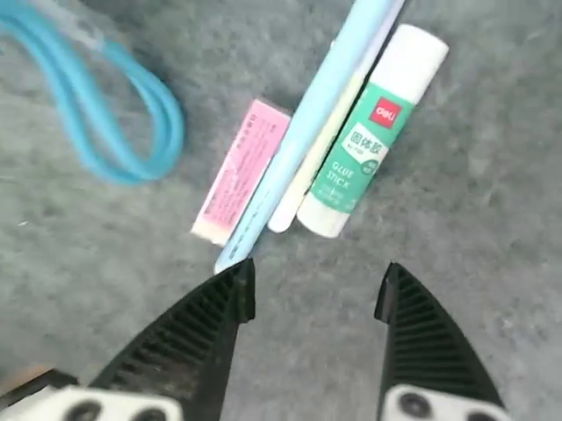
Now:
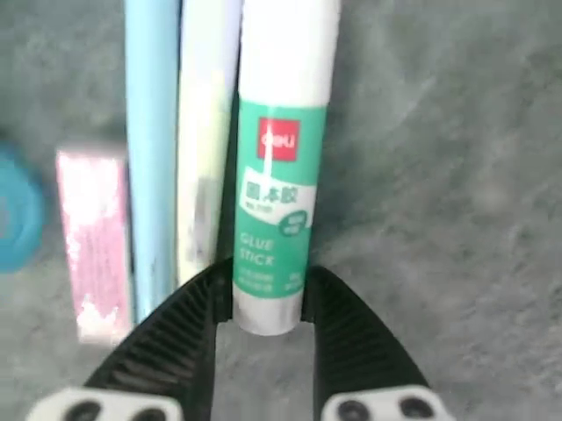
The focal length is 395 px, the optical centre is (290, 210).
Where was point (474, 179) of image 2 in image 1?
[474, 152]
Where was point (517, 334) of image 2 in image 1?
[486, 269]
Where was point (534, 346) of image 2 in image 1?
[496, 279]
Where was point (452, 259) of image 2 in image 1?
[452, 206]
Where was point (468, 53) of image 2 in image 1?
[481, 71]
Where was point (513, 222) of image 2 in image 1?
[493, 185]
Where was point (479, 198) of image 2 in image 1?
[475, 165]
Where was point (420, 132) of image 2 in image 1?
[446, 116]
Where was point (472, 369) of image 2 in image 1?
[453, 294]
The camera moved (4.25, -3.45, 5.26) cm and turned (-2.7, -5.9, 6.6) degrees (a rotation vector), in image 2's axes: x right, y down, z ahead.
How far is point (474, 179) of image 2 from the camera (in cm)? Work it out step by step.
Same point in image 1: (474, 152)
Lens distortion: small
With the camera's turn undone = (474, 152) rotated by (2.7, 5.9, -6.6) degrees = (518, 104)
Parallax in y = 104 - 179 = -75 px
Pixels from centre = 104 - 210 = -106 px
Depth = (focal length · move down - pixels from centre · move ahead) / parallax = (395 · (-3.45) - (-106) · 5.26) / (-75) = (-1362.75 - (-557.56)) / (-75) = -805.19 / (-75) = 10.7 cm
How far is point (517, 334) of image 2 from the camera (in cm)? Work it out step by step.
Same point in image 1: (486, 269)
Lens distortion: small
With the camera's turn undone = (486, 269) rotated by (2.7, 5.9, -6.6) degrees = (543, 227)
Parallax in y = 227 - 334 = -107 px
Pixels from centre = 227 - 210 = 17 px
Depth = (focal length · move down - pixels from centre · move ahead) / parallax = (395 · (-3.45) - 17 · 5.26) / (-107) = (-1362.75 - 89.42) / (-107) = -1452.17 / (-107) = 13.6 cm
